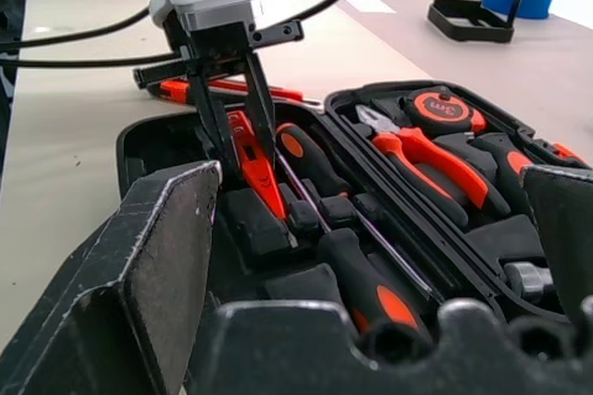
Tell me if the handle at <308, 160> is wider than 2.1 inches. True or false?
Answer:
false
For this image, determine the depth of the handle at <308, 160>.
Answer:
31.8 centimeters
